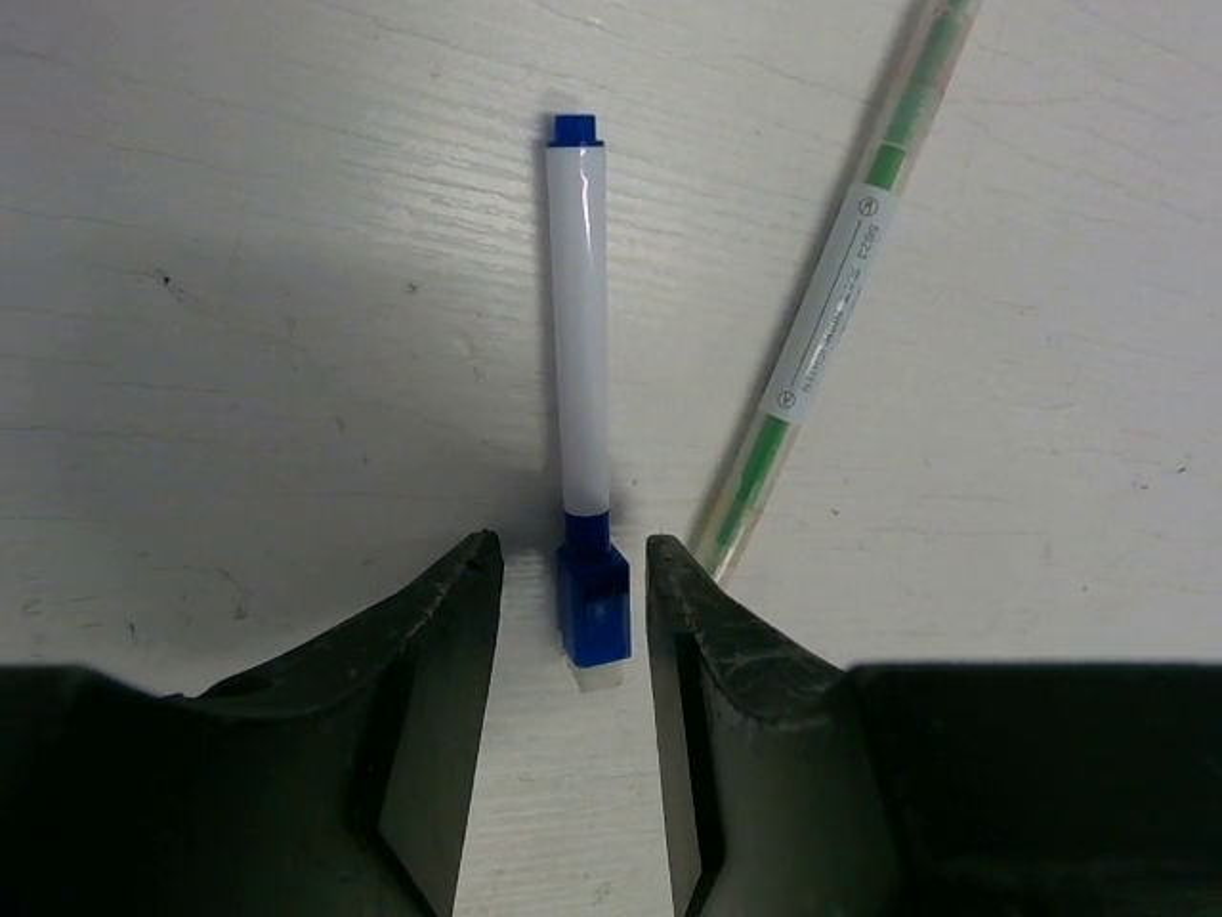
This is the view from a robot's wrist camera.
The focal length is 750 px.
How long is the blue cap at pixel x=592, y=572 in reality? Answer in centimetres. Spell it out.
three centimetres
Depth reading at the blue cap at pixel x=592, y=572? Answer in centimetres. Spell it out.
fifteen centimetres
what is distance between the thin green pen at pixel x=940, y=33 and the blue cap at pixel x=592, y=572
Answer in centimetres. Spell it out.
twelve centimetres
